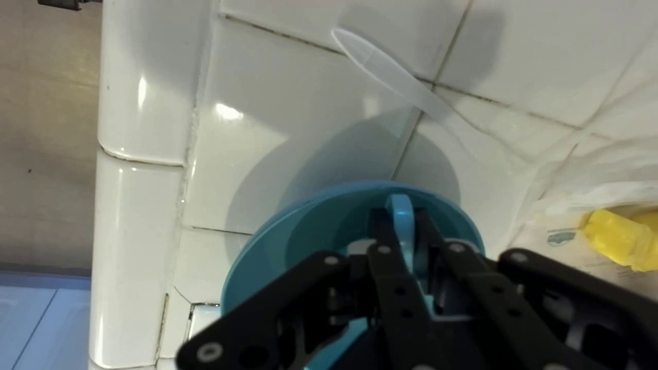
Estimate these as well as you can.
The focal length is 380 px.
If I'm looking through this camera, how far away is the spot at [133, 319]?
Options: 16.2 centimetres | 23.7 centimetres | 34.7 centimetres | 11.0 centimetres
23.7 centimetres
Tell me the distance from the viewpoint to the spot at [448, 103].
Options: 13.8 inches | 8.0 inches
8.0 inches
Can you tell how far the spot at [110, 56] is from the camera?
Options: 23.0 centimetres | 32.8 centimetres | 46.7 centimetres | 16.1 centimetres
16.1 centimetres
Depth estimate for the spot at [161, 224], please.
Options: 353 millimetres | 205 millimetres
205 millimetres
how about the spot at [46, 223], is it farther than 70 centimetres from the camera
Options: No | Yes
Yes
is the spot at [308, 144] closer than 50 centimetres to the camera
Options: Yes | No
Yes
